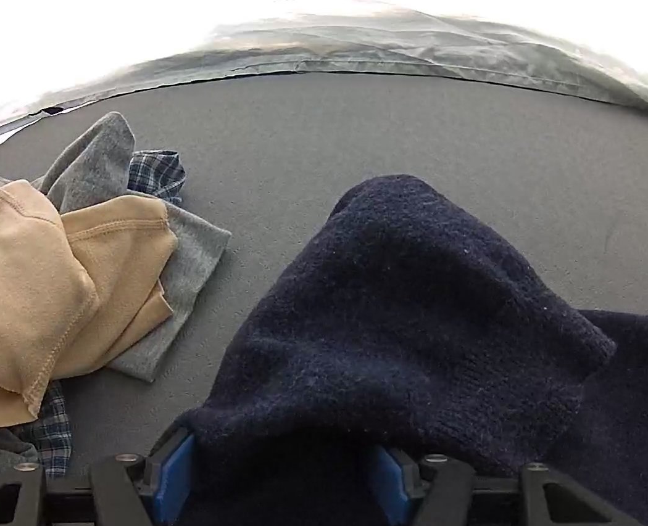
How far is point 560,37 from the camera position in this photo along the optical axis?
1.097ft

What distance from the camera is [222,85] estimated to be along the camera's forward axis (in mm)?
382

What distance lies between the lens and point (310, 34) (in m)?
0.38

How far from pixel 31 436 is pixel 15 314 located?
0.06 m

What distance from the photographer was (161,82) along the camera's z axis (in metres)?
0.40

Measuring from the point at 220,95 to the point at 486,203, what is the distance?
0.776 feet

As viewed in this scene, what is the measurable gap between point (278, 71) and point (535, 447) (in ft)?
1.17

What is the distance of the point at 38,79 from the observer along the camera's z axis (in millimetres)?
386

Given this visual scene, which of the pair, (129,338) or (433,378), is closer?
(433,378)

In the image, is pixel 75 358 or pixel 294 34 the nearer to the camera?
pixel 75 358

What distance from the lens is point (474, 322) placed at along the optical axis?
0.486 ft

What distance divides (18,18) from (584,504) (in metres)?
0.53

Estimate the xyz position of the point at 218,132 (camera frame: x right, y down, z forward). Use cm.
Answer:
(-7.6, -10.0, 33.1)

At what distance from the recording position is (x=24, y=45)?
1.173 ft

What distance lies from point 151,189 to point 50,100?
264 millimetres

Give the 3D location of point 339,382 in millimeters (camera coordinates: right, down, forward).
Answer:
(5, 34, 128)

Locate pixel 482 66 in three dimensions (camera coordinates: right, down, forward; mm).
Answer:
(136, -170, 354)

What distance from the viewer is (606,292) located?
217 millimetres

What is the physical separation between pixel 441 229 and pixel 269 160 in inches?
6.94

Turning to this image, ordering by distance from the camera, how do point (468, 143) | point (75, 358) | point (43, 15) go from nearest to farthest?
point (75, 358)
point (468, 143)
point (43, 15)

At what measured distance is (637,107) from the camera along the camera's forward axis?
334mm

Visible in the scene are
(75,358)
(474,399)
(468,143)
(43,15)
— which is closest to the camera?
(474,399)
